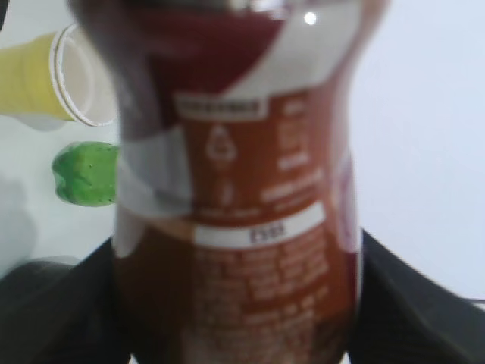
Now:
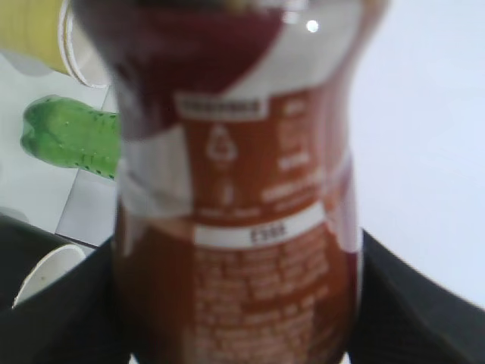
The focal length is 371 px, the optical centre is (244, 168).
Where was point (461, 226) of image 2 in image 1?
out of view
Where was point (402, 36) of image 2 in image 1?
out of view
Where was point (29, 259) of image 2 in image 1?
hidden
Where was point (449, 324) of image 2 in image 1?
on the gripper
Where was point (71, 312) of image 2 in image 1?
on the gripper
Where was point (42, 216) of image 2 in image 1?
hidden
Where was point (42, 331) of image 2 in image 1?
on the gripper
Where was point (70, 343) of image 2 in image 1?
on the gripper
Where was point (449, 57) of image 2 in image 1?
out of view
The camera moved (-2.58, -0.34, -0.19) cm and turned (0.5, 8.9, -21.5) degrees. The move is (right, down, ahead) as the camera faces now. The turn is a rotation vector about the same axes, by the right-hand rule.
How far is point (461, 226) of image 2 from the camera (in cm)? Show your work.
Match in image 1: out of view, so can't triangulate
Depth ≈ 52.5 cm
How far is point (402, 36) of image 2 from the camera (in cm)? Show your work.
Match in image 1: out of view, so can't triangulate
Depth ≈ 50.4 cm
